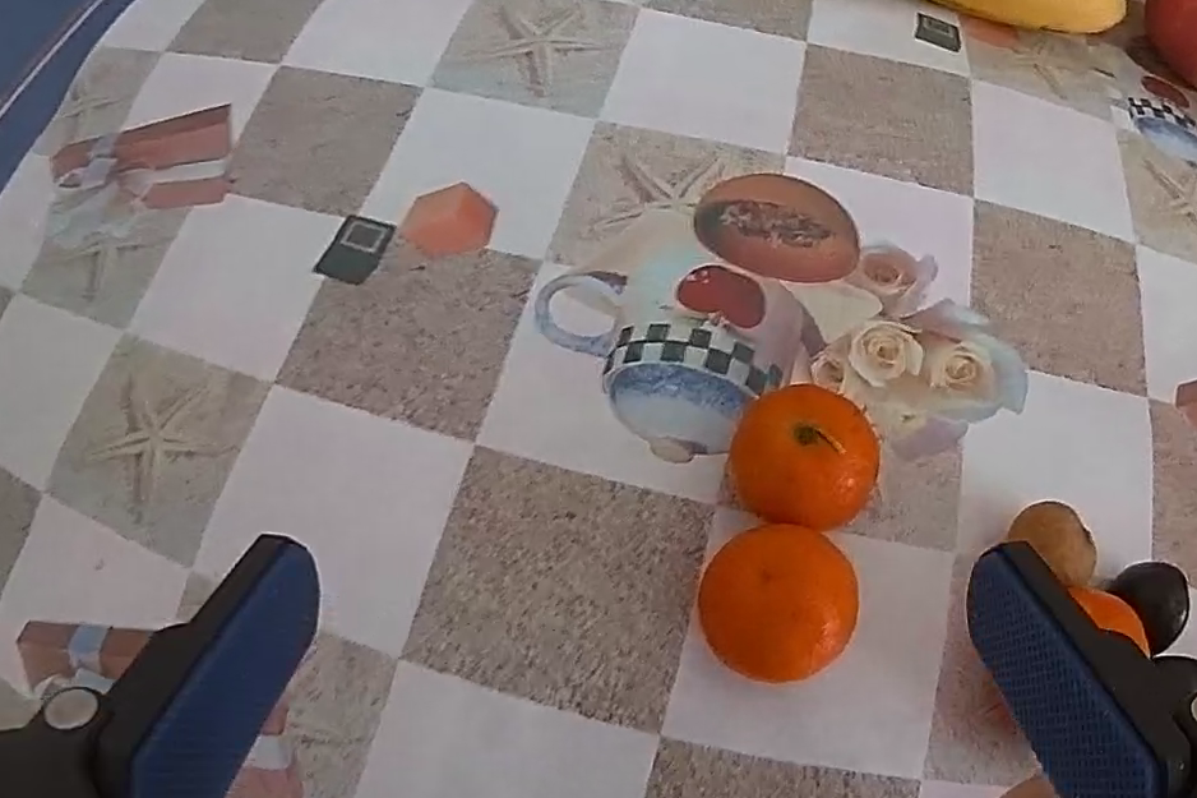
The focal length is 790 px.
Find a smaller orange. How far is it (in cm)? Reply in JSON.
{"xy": [803, 452], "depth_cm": 18.1}
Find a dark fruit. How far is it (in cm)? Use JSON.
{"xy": [1158, 591], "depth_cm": 16.5}
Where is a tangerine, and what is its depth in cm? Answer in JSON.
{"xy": [782, 585], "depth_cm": 16.2}
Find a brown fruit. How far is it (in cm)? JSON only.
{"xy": [1052, 527], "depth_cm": 17.7}
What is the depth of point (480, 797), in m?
0.161
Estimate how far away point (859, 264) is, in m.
0.243
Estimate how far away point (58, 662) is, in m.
0.168
